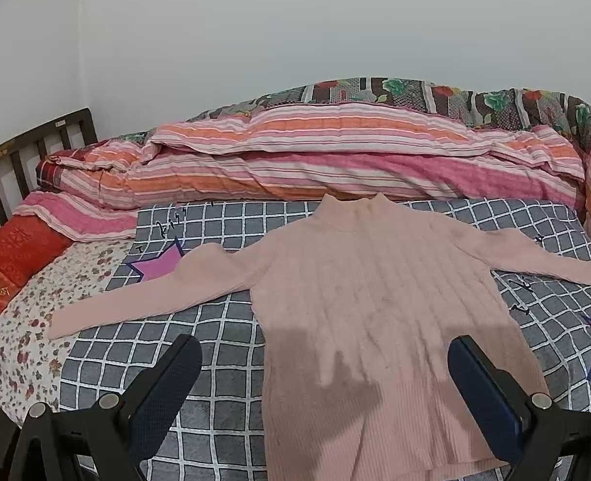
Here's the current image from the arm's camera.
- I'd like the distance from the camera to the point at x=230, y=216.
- About 59.6cm from the camera.
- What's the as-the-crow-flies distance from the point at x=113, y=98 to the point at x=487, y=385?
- Roughly 131.9cm.
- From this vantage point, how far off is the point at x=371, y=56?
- Depth: 66.7cm.
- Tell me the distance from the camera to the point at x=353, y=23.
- I'd estimate 63.4cm.
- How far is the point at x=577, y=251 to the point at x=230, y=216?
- About 74.0cm.
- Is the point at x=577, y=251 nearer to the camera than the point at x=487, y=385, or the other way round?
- The point at x=487, y=385 is nearer.
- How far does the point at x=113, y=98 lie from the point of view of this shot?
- 92.8cm from the camera.
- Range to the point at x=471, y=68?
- Approximately 60.5cm.
